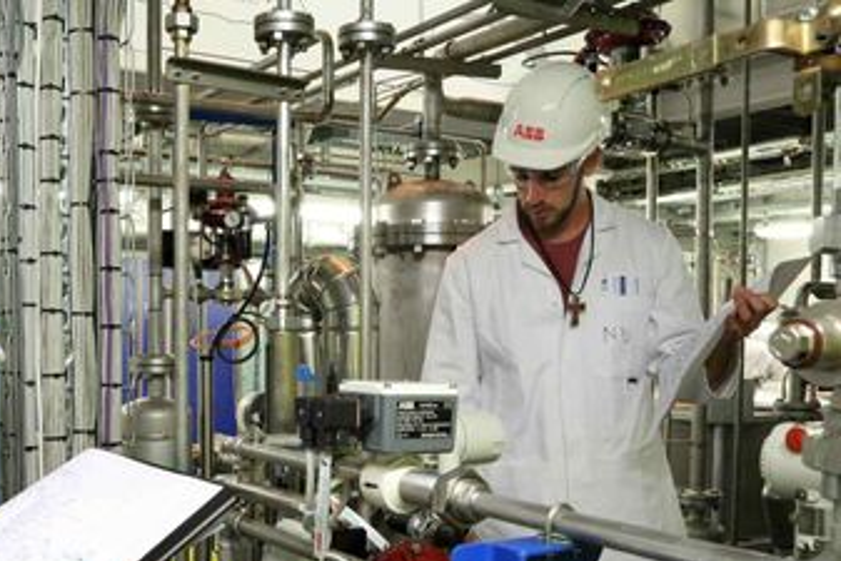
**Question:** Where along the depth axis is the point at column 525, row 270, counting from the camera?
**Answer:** 2.3 metres.

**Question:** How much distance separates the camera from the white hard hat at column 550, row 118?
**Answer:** 2.3 metres.

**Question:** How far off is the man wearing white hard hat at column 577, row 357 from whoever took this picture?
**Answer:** 2.3 metres.

